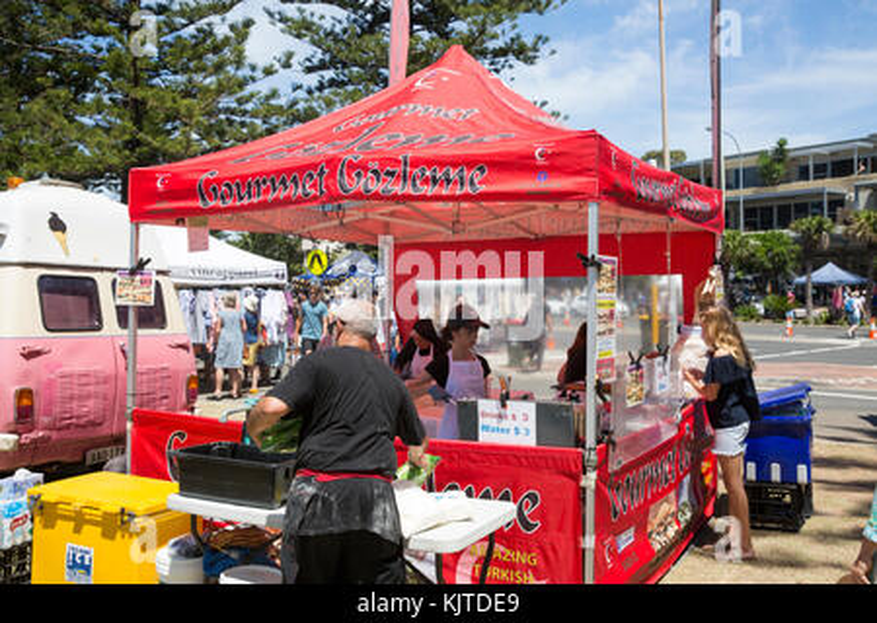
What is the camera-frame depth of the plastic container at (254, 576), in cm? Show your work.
Edges: (220, 574), (281, 574)
True span across the line of sight ≈ 28.8 cm
Span in pixels = 281 - 220 = 61 px
Focal length ≈ 730 px
Distance = focal length * true span / span in pixels = 730 * 28.8 / 61 = 344.7 cm
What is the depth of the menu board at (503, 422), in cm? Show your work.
Edges: (477, 422), (536, 422)
True span across the line of sight ≈ 33.6 cm
Span in pixels = 536 - 477 = 59 px
Distance = focal length * true span / span in pixels = 730 * 33.6 / 59 = 415.7 cm
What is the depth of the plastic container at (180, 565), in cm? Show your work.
Edges: (155, 565), (203, 565)
True span across the line of sight ≈ 23.8 cm
Span in pixels = 203 - 155 = 48 px
Distance = focal length * true span / span in pixels = 730 * 23.8 / 48 = 362.0 cm
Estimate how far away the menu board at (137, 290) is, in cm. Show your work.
Edges: (114, 288), (155, 288)
True span across the line of sight ≈ 29.2 cm
Span in pixels = 155 - 114 = 41 px
Distance = focal length * true span / span in pixels = 730 * 29.2 / 41 = 519.9 cm
